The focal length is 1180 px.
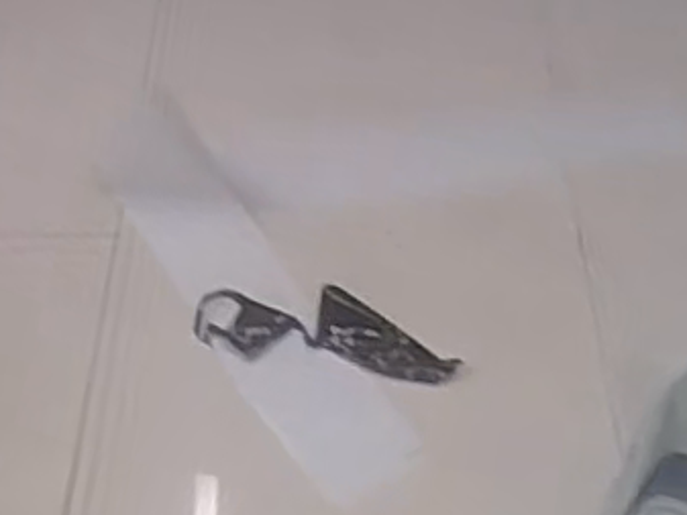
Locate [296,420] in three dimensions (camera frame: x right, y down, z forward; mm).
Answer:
(-54, 187, 1348)

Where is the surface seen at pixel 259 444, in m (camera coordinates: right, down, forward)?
(-0.095, 0.213, 1.329)

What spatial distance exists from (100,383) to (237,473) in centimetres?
21.6

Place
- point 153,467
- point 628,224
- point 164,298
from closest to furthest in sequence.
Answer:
1. point 153,467
2. point 164,298
3. point 628,224

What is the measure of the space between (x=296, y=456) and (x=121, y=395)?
0.749 ft

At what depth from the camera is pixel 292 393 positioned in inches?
53.91

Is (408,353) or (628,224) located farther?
(628,224)

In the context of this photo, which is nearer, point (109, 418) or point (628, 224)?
point (109, 418)

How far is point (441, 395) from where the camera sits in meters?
1.352

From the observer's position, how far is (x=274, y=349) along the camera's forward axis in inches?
55.28

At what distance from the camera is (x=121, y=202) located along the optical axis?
162.7cm

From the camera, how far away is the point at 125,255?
150.6 centimetres

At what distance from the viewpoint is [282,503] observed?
50.26 inches

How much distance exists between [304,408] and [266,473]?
0.319ft

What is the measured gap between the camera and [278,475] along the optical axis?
4.265 feet

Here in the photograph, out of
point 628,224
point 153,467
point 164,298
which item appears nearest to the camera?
point 153,467

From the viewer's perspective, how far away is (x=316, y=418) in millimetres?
1347

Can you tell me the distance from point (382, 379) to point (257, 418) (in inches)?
5.98

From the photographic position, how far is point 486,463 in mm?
1275

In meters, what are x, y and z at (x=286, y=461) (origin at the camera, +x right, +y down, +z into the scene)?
(-0.064, 0.229, 1.313)

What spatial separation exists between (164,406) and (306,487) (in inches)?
7.96

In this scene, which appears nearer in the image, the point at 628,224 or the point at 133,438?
the point at 133,438

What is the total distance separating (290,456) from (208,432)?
9.9 centimetres
